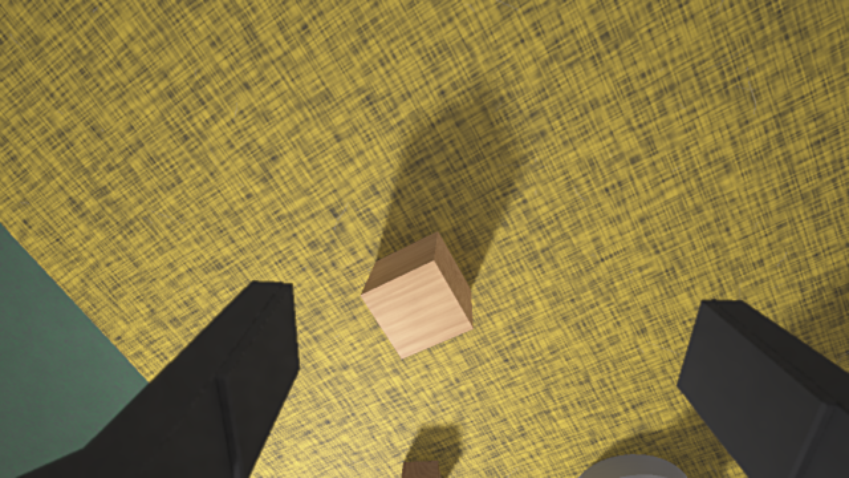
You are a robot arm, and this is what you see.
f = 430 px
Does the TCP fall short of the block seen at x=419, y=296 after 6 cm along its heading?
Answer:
yes
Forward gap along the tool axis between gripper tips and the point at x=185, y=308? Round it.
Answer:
17 cm
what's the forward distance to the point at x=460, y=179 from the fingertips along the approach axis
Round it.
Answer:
16 cm
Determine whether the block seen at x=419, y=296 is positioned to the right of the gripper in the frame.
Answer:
no
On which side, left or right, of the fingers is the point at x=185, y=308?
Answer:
left
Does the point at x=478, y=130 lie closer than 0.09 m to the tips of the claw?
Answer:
no
